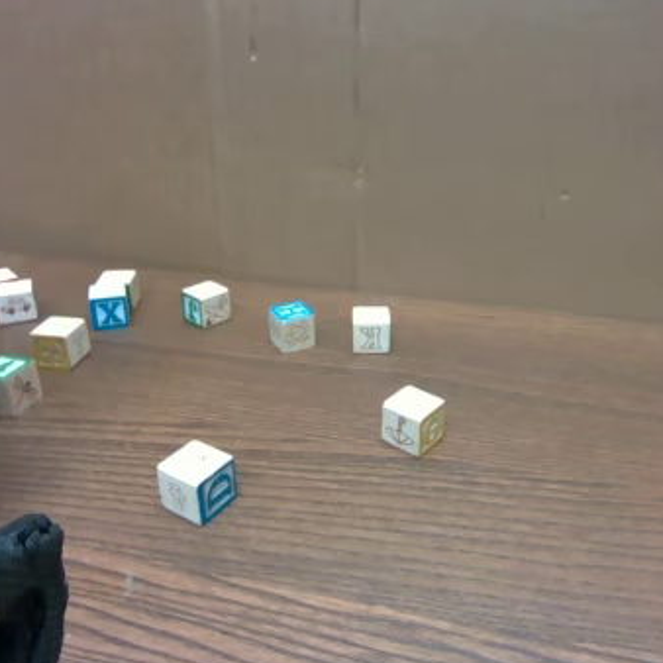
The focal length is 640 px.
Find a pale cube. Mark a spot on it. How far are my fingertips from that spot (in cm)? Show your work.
Where the fingertips would meet: at (392, 552), depth ~ 9.5 cm
Pale cube: at (197, 479), depth ~ 33.9 cm
Ahead = object depth - fingertip depth = 33.9 - 9.5 = 24.4 cm
Right of the fingertips ~ -10.5 cm
Down from the fingertips ~ 5.1 cm
Total distance = sqrt(ahead**2 + right**2 + down**2) = sqrt(24.4**2 + (-10.5)**2 + 5.1**2) = 27.0 cm
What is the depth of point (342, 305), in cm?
62.2
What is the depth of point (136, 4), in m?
0.588
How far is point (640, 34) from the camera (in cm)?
51.0
